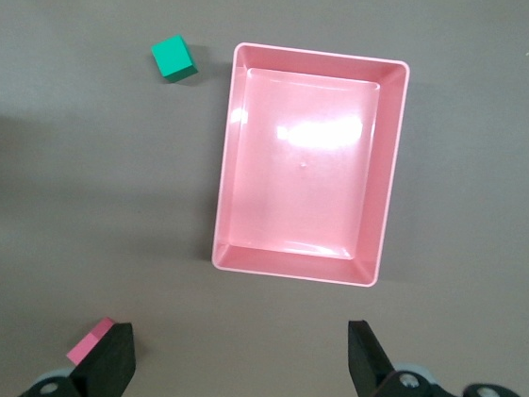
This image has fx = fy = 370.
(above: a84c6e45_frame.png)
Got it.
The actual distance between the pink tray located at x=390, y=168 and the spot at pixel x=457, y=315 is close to 31.2 cm.
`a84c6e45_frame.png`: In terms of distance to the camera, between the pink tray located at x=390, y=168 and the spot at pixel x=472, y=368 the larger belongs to the spot at pixel x=472, y=368.
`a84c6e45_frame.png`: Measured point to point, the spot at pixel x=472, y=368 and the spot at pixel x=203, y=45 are 72.1 cm apart.
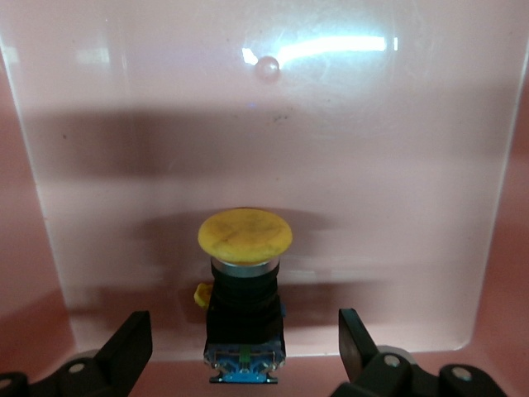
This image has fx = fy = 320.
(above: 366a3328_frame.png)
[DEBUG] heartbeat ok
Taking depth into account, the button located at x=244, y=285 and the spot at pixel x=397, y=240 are 7.9 cm apart.
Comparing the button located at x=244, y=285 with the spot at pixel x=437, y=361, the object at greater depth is the spot at pixel x=437, y=361.
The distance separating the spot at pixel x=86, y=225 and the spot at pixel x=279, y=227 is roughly 9.3 cm.
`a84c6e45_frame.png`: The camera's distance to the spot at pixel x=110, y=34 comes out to 59.0 cm.
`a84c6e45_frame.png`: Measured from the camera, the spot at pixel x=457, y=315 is 63.1 cm away.
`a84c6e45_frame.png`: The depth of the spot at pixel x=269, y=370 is 65.6 cm.
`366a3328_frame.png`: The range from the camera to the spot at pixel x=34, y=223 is 14.8 cm.
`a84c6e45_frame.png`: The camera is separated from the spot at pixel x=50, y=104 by 60.8 cm.
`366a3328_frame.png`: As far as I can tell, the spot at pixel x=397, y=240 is 15.4 cm from the camera.
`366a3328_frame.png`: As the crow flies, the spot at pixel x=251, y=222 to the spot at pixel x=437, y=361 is 13.0 cm.
